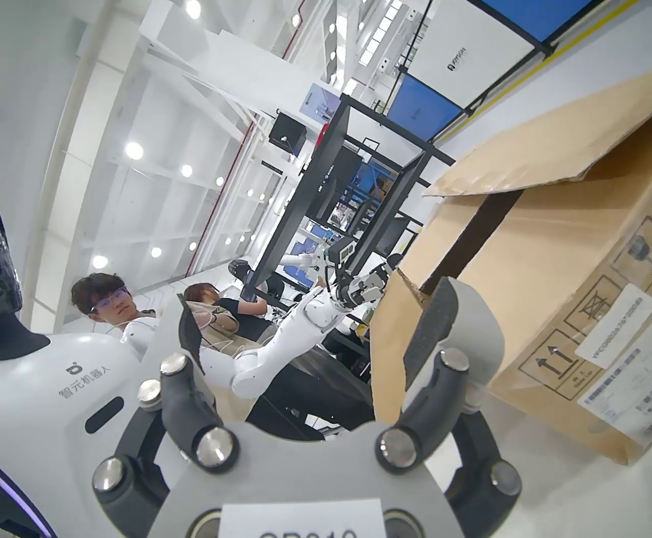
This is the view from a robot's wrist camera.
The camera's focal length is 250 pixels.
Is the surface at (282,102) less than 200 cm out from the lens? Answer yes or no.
No.
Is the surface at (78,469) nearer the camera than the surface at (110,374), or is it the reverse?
surface at (78,469)
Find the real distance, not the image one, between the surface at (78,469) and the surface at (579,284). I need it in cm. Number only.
56.0
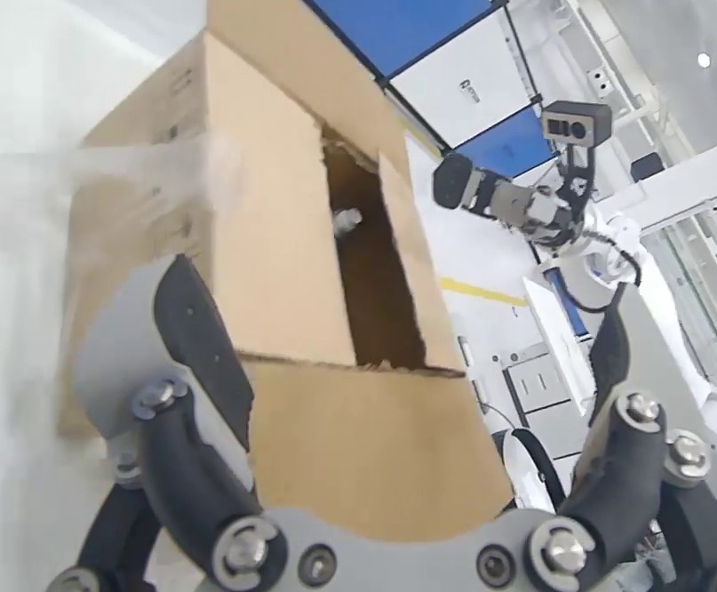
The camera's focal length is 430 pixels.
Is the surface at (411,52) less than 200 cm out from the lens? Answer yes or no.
No.
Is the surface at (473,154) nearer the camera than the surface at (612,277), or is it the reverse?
surface at (612,277)
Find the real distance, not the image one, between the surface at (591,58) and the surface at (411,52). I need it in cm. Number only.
605.0
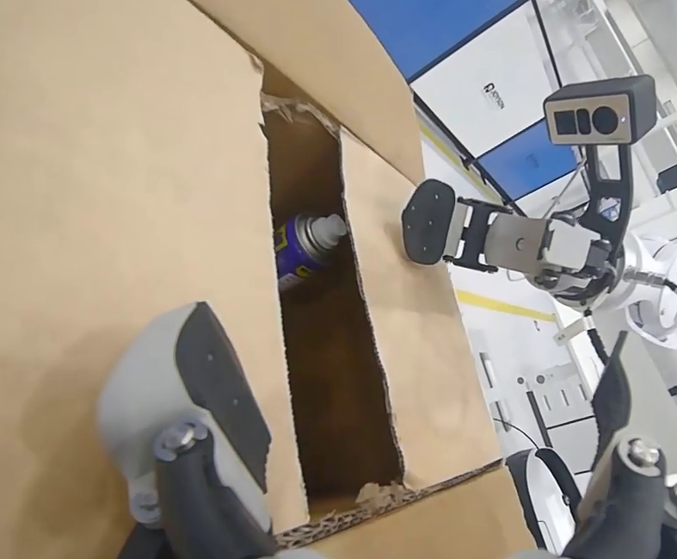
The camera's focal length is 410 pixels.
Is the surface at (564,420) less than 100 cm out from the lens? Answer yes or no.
No.
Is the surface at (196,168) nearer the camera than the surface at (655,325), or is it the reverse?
surface at (196,168)
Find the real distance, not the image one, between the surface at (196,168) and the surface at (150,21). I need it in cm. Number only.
6.4
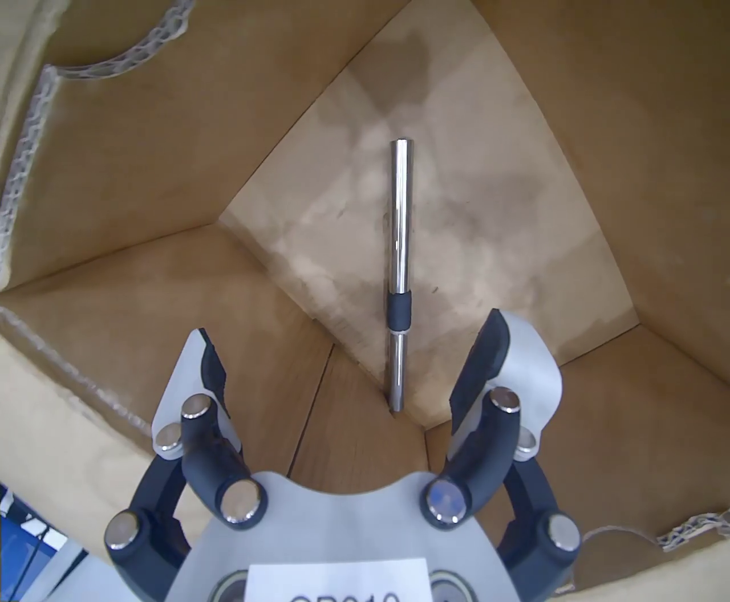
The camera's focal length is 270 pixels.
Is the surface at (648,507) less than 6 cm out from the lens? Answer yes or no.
No.
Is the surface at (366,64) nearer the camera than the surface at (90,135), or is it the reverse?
surface at (90,135)
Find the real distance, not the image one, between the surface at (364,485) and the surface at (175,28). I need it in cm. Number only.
23.8
